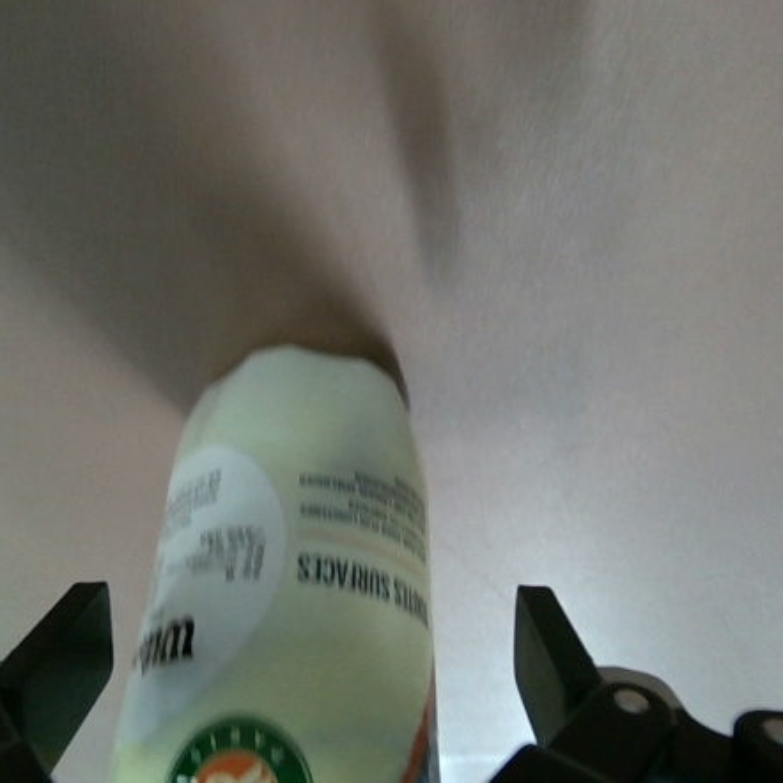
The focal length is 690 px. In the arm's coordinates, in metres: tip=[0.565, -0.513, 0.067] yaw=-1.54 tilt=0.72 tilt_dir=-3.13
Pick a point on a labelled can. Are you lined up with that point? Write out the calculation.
Labelled can: pixel (289, 571)
Spot straight below the gripper: (324, 390)
Offset right in the image ~ -0.003 m
Offset up in the image ~ 0.028 m, ignoring height (the point only appears below the landing spot because of the viewpoint)
Image right, in the arm's axes = (cos(yaw), sin(yaw)) = (cos(-1.54), sin(-1.54)) = (0.031, -1.000)
Image up, in the arm's axes = (-sin(yaw), cos(yaw)) = (1.000, 0.031)
Move = offset right * image right + offset up * image up = -0.003 * (0.031, -1.000) + 0.028 * (1.000, 0.031) = (0.028, 0.004) m
Target = tip + move = (0.565, -0.513) + (0.028, 0.004) = (0.593, -0.509) m
Distance to move = sqrt(0.028**2 + 0.004**2) = 0.028 m
Lined up (within 0.02 m)? 0.028 >= 0.02, so no
